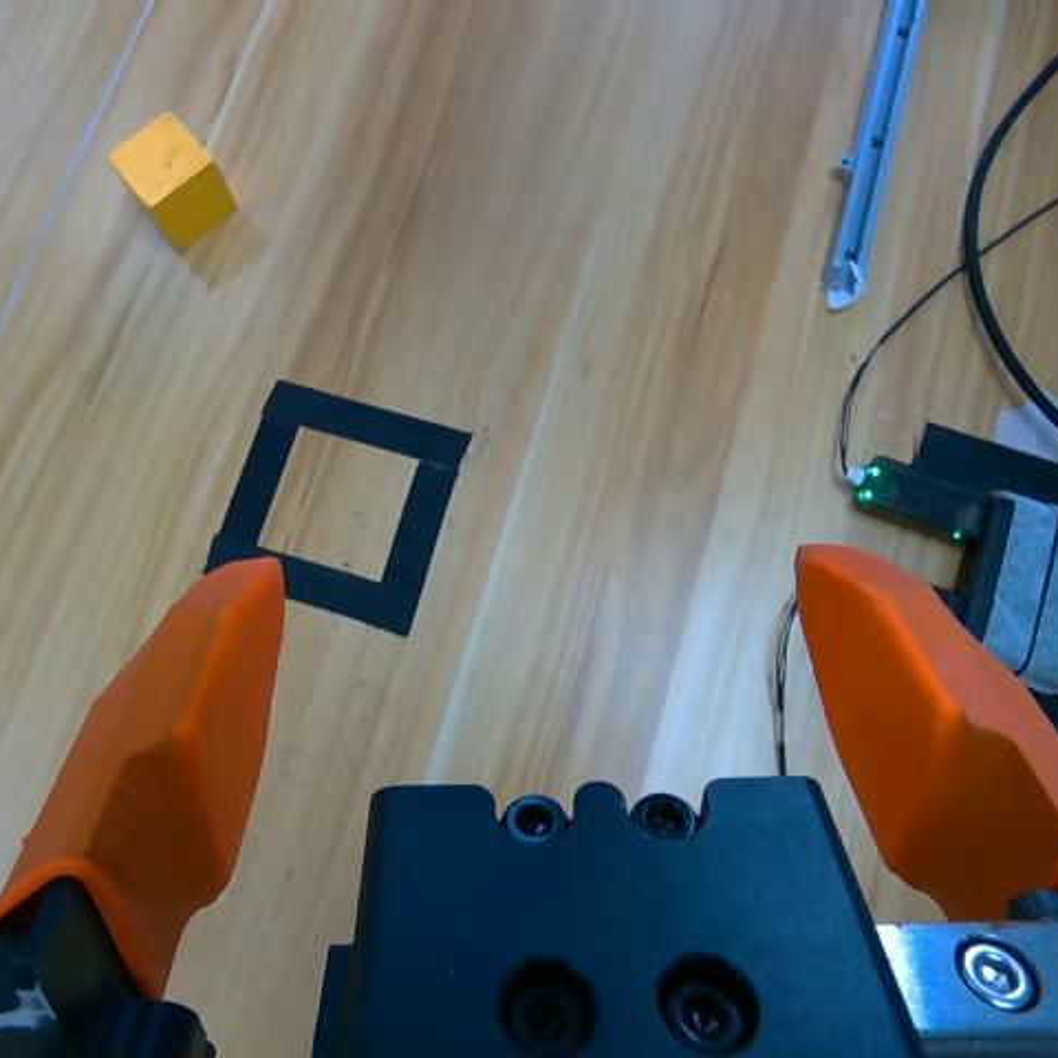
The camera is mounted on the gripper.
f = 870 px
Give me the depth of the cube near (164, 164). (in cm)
It's roughly 41.8 cm from the lens.

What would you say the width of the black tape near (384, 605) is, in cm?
10.1 cm, roughly.

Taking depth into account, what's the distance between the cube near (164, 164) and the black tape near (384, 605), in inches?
Just about 9.4 in.

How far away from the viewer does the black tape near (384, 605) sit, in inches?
15.8 in.

